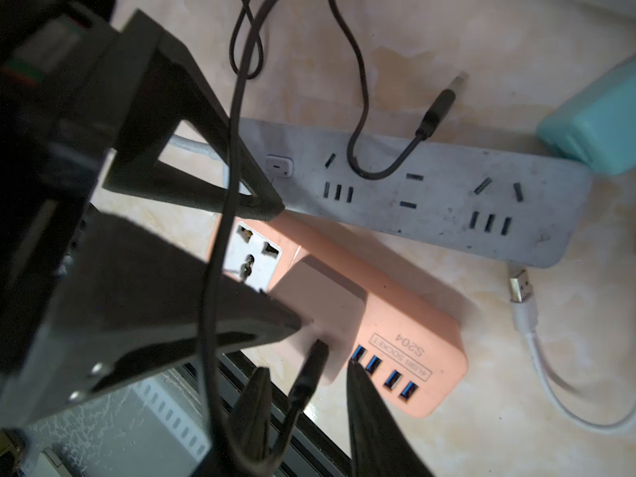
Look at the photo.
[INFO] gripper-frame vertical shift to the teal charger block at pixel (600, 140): 0.072 meters up
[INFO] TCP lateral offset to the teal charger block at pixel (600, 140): 0.104 meters right
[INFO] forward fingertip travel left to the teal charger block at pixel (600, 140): 0.037 meters
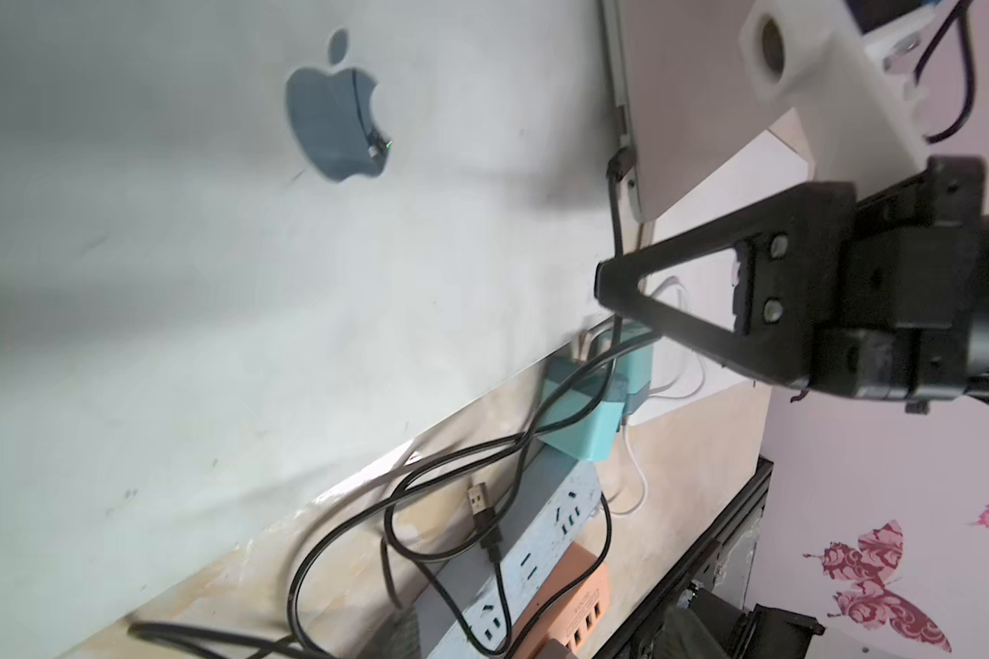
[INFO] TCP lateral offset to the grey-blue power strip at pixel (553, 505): 0.011 meters right
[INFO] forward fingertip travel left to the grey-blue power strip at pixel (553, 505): 0.132 meters
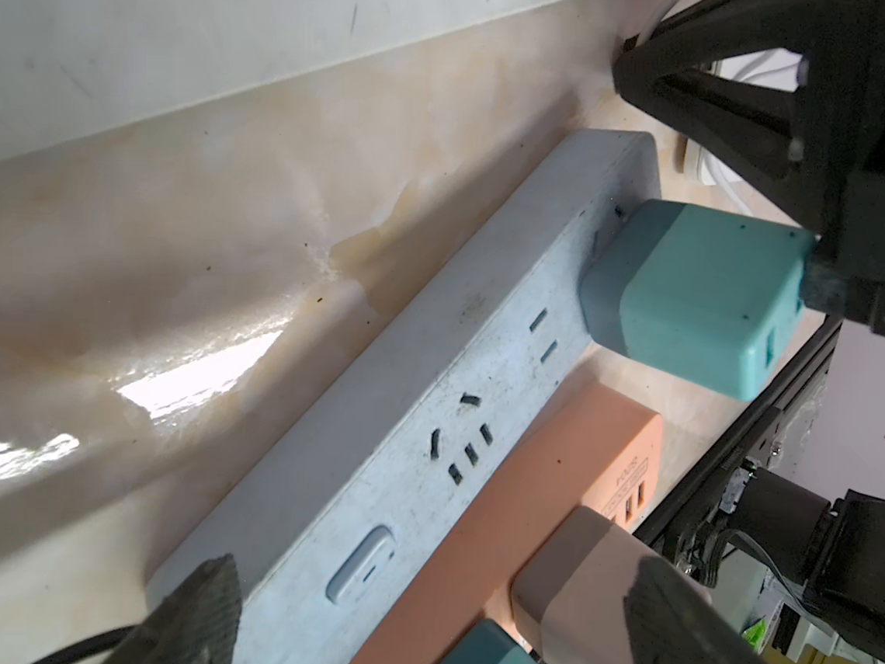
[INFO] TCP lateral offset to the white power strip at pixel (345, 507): 0.017 meters left
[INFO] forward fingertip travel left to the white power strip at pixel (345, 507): 0.017 meters
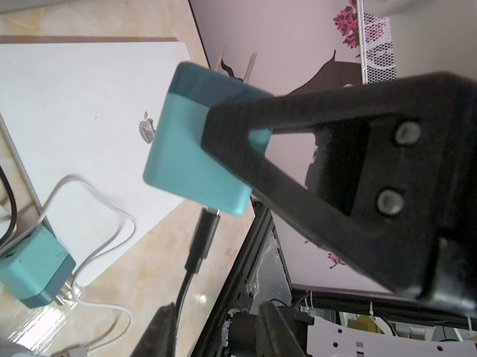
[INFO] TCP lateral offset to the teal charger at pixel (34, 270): 0.138 meters left
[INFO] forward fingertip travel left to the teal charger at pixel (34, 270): 0.093 meters
